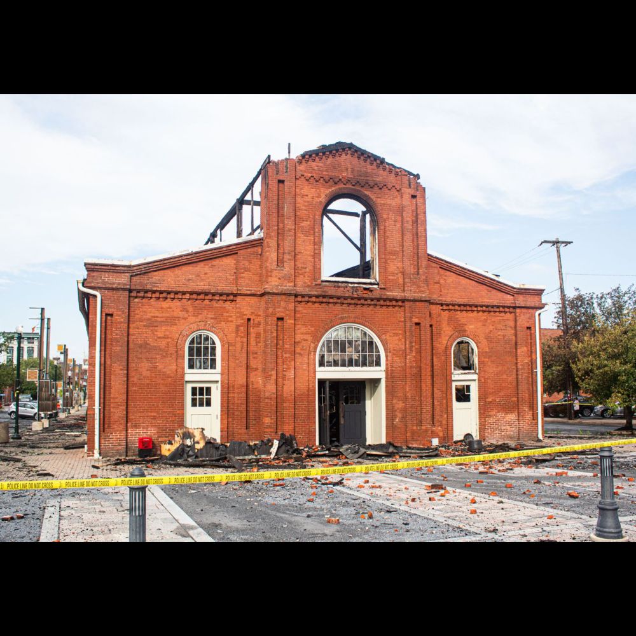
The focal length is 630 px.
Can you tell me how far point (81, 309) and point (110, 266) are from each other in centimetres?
592

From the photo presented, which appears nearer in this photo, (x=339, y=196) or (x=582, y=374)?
(x=339, y=196)

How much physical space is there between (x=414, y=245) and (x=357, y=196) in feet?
8.39

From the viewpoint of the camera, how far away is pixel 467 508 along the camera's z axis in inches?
393

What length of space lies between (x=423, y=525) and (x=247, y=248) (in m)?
12.4

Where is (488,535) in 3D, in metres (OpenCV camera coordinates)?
(2.18, 2.79, 8.01)

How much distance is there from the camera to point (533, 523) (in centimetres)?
875

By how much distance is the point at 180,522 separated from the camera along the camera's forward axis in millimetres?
8961

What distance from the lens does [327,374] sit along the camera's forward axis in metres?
19.7

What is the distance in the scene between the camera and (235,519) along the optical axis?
9.27m

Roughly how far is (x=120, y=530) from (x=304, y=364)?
11.1 meters

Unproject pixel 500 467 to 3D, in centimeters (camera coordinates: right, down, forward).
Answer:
(451, 370, 1549)

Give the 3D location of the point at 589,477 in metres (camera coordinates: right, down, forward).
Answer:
(5.96, 3.49, 13.72)

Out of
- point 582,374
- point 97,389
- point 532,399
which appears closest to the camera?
point 97,389

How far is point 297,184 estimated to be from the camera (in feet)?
65.1

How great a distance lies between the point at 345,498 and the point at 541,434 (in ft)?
45.9

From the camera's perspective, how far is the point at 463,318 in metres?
21.8

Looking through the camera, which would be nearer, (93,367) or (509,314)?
(93,367)

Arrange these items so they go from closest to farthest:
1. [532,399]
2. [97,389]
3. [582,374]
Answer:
[97,389] < [532,399] < [582,374]

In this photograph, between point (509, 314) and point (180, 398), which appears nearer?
point (180, 398)

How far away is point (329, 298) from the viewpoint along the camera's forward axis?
65.0 feet

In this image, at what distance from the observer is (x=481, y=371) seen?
21.9 metres

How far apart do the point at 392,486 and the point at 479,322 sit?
10.9 meters
